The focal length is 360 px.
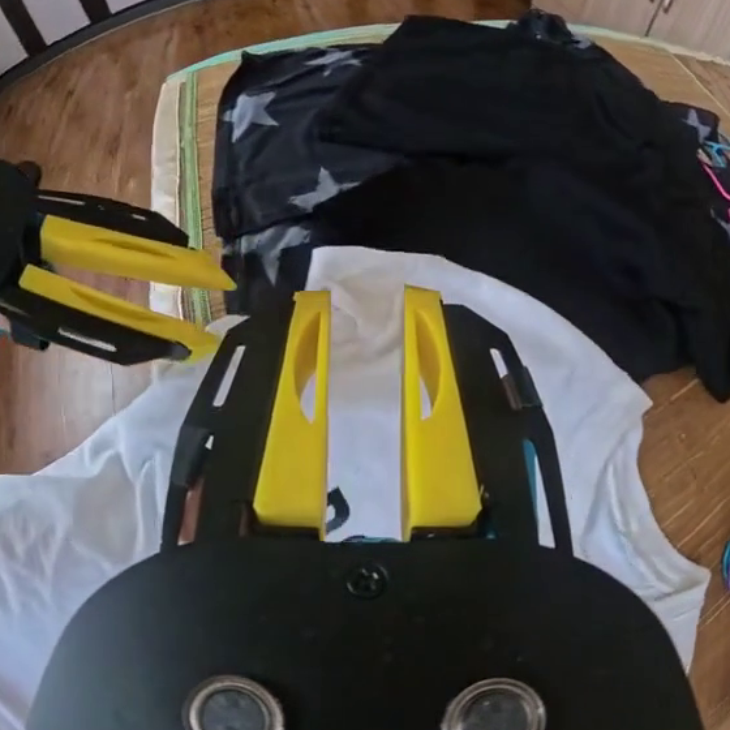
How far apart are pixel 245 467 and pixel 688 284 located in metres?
0.364

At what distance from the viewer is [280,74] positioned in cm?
37.1

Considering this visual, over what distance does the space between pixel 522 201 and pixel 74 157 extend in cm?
177.0

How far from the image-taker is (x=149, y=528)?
250 millimetres

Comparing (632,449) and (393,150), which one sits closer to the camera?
(632,449)

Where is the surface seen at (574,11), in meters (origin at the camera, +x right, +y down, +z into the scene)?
(1.037, -1.635, 1.007)

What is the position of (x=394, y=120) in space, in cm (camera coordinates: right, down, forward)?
(3.2, -26.3, 33.5)

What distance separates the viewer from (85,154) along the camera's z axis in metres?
1.097

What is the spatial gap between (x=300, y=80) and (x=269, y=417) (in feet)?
1.565

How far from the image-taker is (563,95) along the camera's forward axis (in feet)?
1.172

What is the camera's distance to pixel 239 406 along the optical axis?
0.265 ft

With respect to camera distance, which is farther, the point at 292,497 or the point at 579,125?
the point at 579,125

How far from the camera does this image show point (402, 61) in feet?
1.220

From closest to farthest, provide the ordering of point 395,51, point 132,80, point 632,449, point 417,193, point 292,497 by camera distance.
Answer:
point 292,497
point 632,449
point 417,193
point 395,51
point 132,80

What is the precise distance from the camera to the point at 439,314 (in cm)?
10.2

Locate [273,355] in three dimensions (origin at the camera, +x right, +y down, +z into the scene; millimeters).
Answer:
(-23, -2, 91)

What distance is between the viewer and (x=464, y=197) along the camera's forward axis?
0.307 meters

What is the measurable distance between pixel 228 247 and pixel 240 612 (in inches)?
12.04

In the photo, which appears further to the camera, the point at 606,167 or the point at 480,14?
the point at 480,14

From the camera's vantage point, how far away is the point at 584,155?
1.063ft

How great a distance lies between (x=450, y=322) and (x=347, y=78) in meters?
0.442

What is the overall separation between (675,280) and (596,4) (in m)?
1.791

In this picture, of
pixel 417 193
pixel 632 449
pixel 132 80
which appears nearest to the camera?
pixel 632 449
